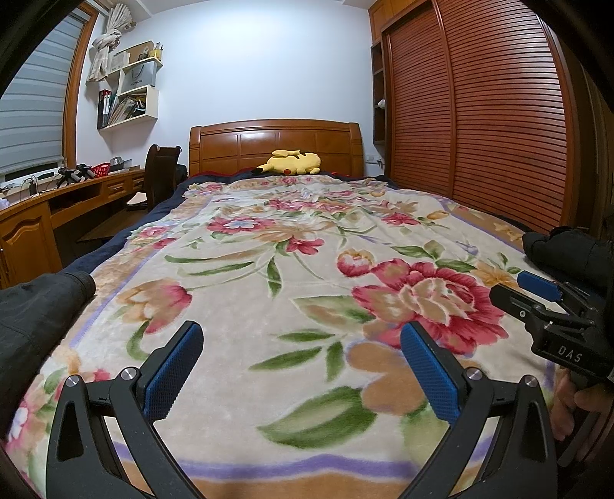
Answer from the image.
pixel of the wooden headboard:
(276,142)
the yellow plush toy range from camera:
158.4 centimetres.
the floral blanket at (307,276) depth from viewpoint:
40.1 centimetres.
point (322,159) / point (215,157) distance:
84.7 centimetres.
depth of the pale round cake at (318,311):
No pale round cake in this image.
